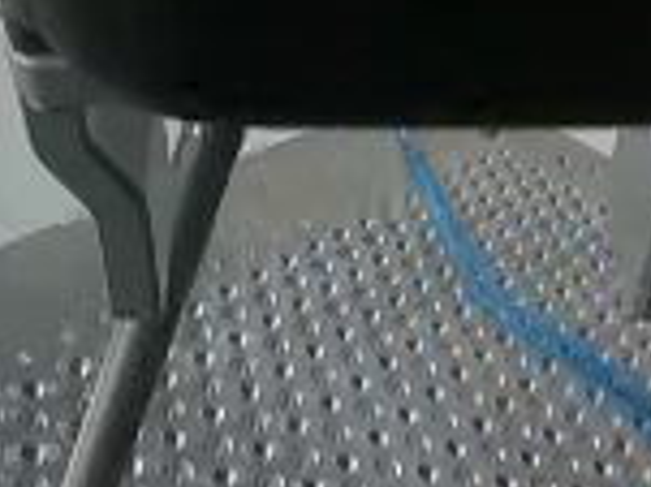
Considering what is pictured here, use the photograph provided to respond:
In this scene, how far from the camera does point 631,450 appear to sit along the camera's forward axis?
18.63 inches

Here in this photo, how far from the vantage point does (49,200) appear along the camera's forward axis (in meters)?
1.586

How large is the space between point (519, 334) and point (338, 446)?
12.4 centimetres

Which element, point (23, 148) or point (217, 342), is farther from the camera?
point (23, 148)

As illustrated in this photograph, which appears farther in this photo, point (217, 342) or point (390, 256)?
point (390, 256)

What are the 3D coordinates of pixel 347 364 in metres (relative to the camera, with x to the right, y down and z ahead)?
(0.008, 0.042, 0.459)

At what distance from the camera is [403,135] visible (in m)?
0.635

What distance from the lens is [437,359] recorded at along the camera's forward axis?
1.573 ft

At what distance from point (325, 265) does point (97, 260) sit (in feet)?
0.315

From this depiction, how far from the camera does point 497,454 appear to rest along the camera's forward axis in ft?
1.460

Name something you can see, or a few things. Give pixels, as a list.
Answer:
- cable (579, 364)

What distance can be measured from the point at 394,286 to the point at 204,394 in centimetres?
11.8

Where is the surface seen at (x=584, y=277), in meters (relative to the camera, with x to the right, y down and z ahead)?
(0.113, 0.015, 0.576)

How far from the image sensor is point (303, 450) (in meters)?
0.412

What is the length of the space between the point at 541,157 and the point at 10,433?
37.4cm

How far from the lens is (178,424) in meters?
0.399

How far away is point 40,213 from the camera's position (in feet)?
5.251
